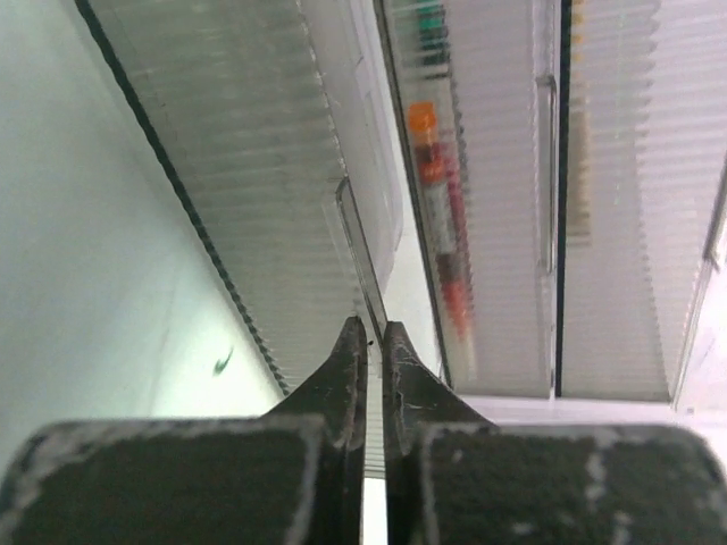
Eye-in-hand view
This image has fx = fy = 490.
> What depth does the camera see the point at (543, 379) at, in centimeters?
22.1 cm
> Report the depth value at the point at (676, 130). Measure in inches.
5.4 in
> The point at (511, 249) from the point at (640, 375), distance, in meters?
0.087 m
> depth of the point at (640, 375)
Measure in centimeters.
20.5 cm
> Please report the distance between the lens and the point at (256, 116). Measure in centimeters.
11.2 cm
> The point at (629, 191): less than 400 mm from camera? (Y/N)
Y
